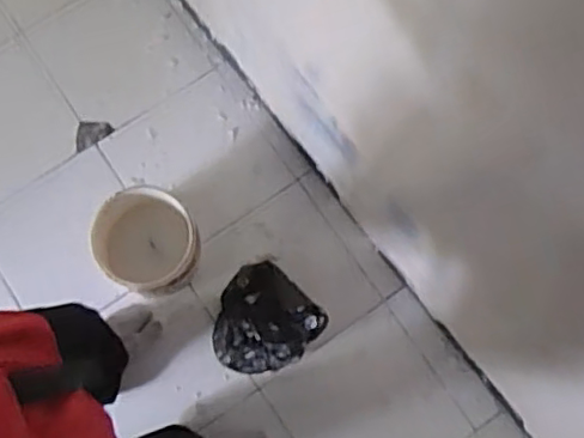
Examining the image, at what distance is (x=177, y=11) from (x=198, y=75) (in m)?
0.150

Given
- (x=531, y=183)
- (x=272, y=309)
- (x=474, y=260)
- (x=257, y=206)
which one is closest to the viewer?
(x=531, y=183)

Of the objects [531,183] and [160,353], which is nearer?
[531,183]

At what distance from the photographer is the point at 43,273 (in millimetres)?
1517

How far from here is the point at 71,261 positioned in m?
1.514

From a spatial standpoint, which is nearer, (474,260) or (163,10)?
(474,260)

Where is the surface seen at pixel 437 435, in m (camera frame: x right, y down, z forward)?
(0.285, 0.424, 1.474)

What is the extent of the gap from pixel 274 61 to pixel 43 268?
2.095 feet

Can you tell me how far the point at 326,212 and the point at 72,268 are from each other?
539 millimetres

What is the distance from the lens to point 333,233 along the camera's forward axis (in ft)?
5.129

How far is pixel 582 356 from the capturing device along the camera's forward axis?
940 millimetres

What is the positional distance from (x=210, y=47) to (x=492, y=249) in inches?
33.63

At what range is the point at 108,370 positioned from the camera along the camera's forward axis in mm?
1390

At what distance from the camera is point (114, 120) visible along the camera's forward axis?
163.2cm

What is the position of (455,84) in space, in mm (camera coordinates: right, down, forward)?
(173, -143, 797)

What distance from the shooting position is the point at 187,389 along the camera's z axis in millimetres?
1442

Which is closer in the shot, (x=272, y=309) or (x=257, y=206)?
(x=272, y=309)

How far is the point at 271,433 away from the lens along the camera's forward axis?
4.759 ft

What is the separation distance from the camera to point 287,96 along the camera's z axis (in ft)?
4.850

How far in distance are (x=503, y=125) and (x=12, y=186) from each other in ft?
3.766

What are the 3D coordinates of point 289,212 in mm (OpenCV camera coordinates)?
(-7, -14, 1573)

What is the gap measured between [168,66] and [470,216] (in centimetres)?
87.9

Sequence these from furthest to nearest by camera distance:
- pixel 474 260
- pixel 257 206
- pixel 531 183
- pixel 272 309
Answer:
pixel 257 206 > pixel 272 309 > pixel 474 260 > pixel 531 183
